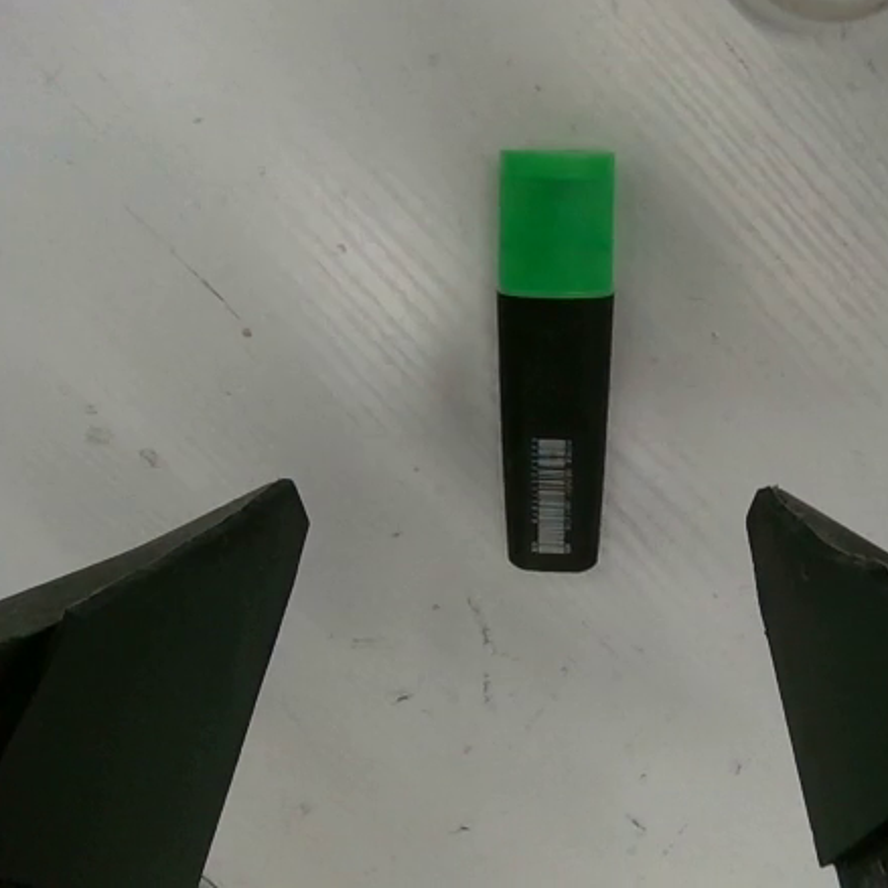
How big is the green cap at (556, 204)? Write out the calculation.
Actual size: about 3.1 cm
Opposite edges: (556, 153), (556, 297)
Size in pixels = 297 - 153 = 144 px
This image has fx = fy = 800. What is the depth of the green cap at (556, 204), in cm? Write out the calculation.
Depth = focal length * actual size / size in pixels = 800 * 3.1 / 144 = 17.2 cm
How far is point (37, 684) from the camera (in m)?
0.074
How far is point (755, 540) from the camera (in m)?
0.147
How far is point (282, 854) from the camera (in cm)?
26.1
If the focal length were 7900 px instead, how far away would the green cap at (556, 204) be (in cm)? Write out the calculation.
Depth = focal length * actual size / size in pixels = 7900 * 3.1 / 144 = 170.1 cm
